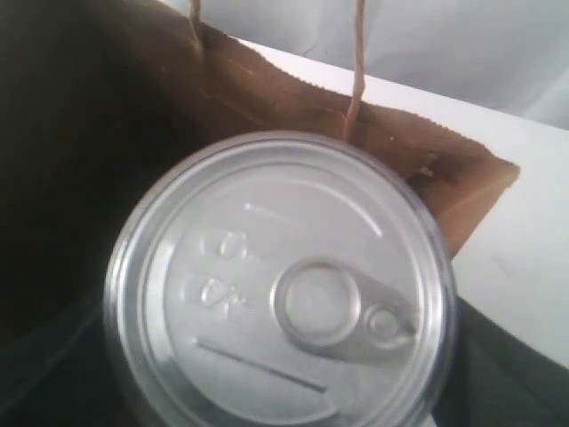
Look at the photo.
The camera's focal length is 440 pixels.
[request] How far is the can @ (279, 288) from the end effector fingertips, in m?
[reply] 0.018 metres
